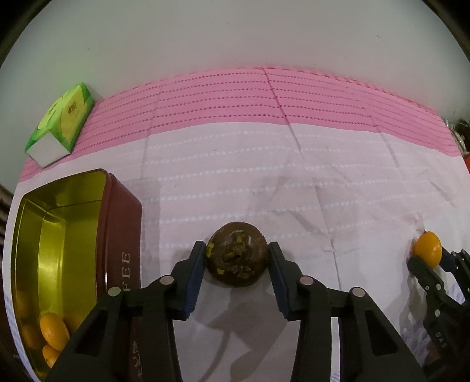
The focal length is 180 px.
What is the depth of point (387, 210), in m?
0.134
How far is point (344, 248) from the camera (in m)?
0.123
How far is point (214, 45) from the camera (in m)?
0.195
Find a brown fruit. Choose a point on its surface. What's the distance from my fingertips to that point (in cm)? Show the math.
Where the fingertips would meet: pixel (235, 246), depth ~ 13.1 cm
Brown fruit: pixel (237, 254), depth ~ 10.1 cm
Forward = object depth - fingertip depth = 10.1 - 13.1 = -3.0 cm
Right of the fingertips ~ 0.1 cm
Down from the fingertips ~ -0.3 cm
Straight-line distance = sqrt(forward**2 + right**2 + down**2) = sqrt((-3.0)**2 + 0.1**2 + (-0.3)**2) = 3.0 cm
